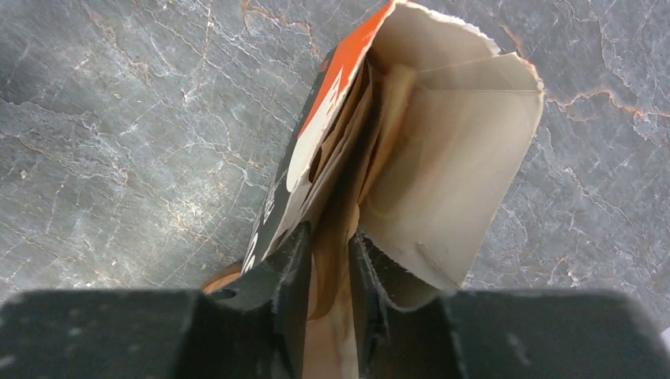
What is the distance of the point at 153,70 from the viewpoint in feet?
0.652

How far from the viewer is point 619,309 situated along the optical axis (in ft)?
0.114

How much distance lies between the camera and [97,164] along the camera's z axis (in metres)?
0.208

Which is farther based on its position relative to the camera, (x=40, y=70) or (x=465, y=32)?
(x=40, y=70)

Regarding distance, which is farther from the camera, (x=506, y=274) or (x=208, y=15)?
(x=506, y=274)

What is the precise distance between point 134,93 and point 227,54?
0.059 metres

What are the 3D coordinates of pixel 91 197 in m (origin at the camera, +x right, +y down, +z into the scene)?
(-0.152, 0.004, 0.213)

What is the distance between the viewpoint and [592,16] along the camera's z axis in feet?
0.764

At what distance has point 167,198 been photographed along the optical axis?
22.1 cm

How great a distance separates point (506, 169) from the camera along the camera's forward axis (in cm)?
11.1

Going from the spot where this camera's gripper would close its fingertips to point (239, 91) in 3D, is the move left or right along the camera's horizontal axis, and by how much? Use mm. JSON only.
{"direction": "left", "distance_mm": 56}

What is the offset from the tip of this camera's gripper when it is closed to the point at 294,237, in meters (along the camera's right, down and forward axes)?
(-0.012, 0.000, -0.026)

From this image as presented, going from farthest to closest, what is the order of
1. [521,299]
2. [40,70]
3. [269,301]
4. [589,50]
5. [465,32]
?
[589,50] → [40,70] → [465,32] → [269,301] → [521,299]

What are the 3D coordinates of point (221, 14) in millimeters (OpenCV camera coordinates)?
(-65, -102, 196)

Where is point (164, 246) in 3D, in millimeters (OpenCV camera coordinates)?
(-114, 38, 230)

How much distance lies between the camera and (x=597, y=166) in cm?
26.9

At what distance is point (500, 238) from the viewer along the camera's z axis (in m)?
0.274

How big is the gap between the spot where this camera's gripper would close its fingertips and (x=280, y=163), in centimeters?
8.1

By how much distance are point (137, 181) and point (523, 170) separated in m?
0.273

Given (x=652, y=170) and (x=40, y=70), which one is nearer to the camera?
(x=40, y=70)

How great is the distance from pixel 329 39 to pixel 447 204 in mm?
135

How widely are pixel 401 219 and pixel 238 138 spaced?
12.2 cm

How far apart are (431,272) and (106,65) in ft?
0.679

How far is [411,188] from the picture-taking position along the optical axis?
150mm

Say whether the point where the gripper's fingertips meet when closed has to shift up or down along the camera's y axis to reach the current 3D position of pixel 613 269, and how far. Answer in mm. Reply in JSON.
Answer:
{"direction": "down", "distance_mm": 54}

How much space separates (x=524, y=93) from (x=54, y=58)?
0.235 meters

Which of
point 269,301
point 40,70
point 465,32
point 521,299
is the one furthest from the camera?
point 40,70
